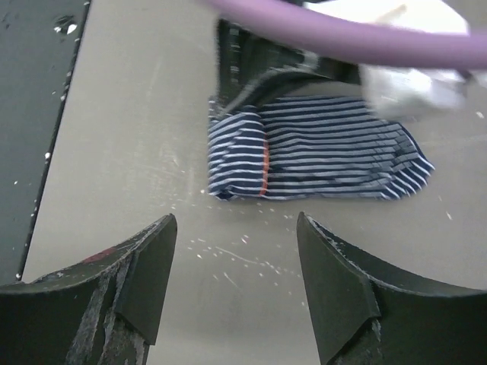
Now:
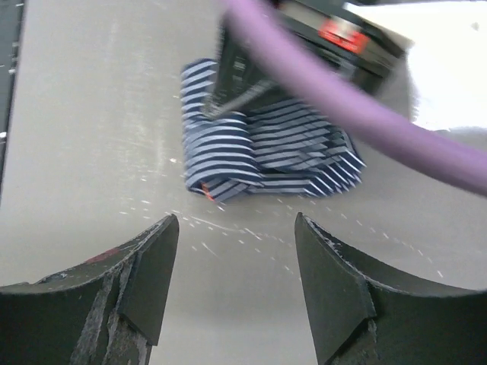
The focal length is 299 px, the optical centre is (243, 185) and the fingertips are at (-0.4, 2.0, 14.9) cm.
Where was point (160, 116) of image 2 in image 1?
[194, 149]
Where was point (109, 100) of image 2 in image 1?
[147, 131]
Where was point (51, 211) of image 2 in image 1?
[83, 230]
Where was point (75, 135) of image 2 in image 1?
[113, 161]
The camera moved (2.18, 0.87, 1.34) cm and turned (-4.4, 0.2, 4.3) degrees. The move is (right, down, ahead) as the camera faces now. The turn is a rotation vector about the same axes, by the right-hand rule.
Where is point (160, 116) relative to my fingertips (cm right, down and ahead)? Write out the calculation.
Same point in image 1: (194, 149)
Lens distortion: small
Corrected for the turn = (194, 149) rotated by (4.4, -0.2, -4.3) degrees = (189, 129)
Shift in x = 189 − 160 = 29 px
Pixels from centre = 189 − 243 = -54 px
Depth = (focal length × move right − pixels from centre × move ahead) ÷ shift = (299 × 2.18 − (-54) × 1.34) ÷ 29 = (651.82 − (-72.36)) ÷ 29 = 724.18 ÷ 29 = 25.0 cm
Right of the camera = (x − centre x) × depth ÷ focal length = (160 − 243) × 25.0 ÷ 299 = -6.9 cm
Down from the camera = (y − centre y) × depth ÷ focal length = (116 − 185) × 25.0 ÷ 299 = -5.8 cm
Offset = (right, down, depth) − fingertips = (-6.9, -5.8, 25.0) − (-0.4, 2.0, 14.9) = (-6.5, -7.8, 10.1) cm
Between the fingers? no
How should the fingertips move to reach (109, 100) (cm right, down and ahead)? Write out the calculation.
Same point in image 1: (147, 131)
Lens distortion: small
Corrected for the turn = (147, 131) rotated by (4.4, -0.2, -4.3) degrees = (140, 114)
Shift in x = 140 − 109 = 31 px
Pixels from centre = 140 − 243 = -103 px
Depth = (focal length × move right − pixels from centre × move ahead) ÷ shift = (299 × 2.18 − (-103) × 1.34) ÷ 31 = (651.82 − (-138.02)) ÷ 31 = 789.84 ÷ 31 = 25.5 cm
Right of the camera ≈ -11.6 cm
Down from the camera ≈ -7.3 cm
Offset = (right, down, depth) − fingertips = (-11.6, -7.3, 25.5) − (-0.4, 2.0, 14.9) = (-11.2, -9.3, 10.6) cm
Between the fingers? no
